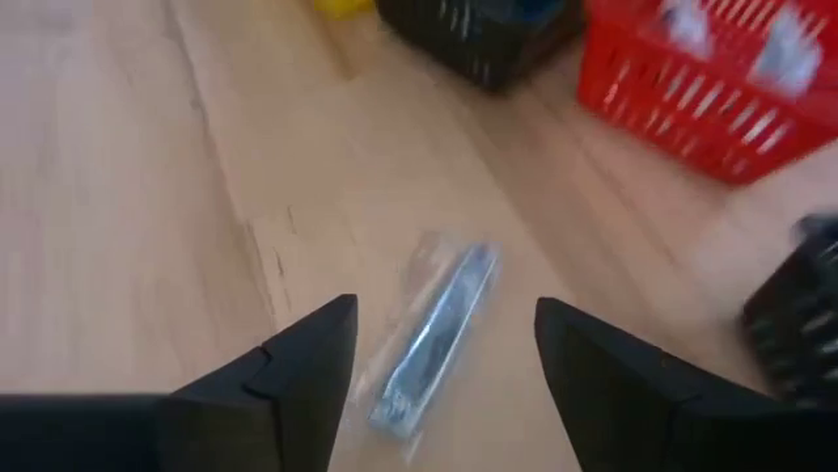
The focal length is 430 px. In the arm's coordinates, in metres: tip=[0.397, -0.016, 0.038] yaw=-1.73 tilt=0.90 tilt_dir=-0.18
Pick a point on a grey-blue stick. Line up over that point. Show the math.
Grey-blue stick: at (432, 333)
Spot straight below the gripper: (443, 358)
Error right in the picture ≈ -0.003 m
Error up in the picture ≈ 0.008 m
Picture right, in the arm's axes = (cos(yaw), sin(yaw)) = (cos(-1.73), sin(-1.73)) = (-0.159, -0.987)
Picture up, in the arm's axes = (-sin(yaw), cos(yaw)) = (0.987, -0.159)
Move = error right * picture right + error up * picture up = -0.003 * (-0.159, -0.987) + 0.008 * (0.987, -0.159) = (0.008, 0.002) m
Goal = tip + move = (0.397, -0.016) + (0.008, 0.002) = (0.405, -0.014) m
Length of the move = sqrt(0.008^2 + 0.002^2) = 0.008 m
Lined up before moving (within 0.02 m)? 0.008 < 0.02, so yes
